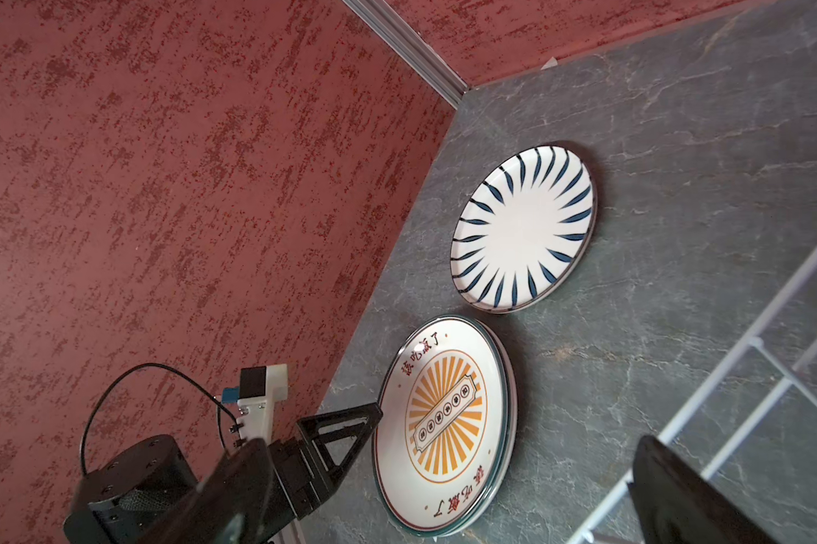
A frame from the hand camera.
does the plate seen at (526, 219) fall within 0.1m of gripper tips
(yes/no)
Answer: No
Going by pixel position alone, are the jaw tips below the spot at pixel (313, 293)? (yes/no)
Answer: Yes
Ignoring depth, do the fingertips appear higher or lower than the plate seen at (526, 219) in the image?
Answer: Lower
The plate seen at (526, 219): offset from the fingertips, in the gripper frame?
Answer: Right 0.100m, down 0.079m, forward 0.344m
